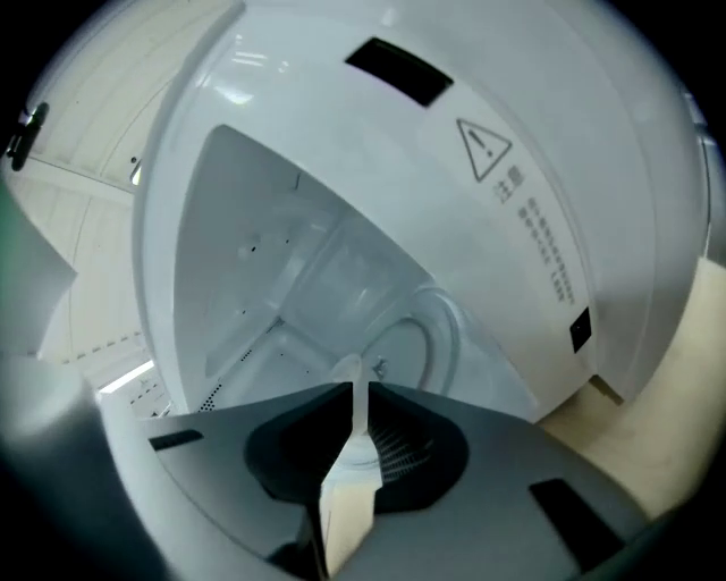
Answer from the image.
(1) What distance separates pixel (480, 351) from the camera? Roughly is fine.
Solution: Looks like 12 cm.
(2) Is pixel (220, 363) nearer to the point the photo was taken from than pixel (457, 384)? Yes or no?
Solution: No
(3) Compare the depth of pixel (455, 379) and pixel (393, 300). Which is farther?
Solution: Probably pixel (393, 300).
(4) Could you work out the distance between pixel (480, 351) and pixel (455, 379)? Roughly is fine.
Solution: That's roughly 3 cm.
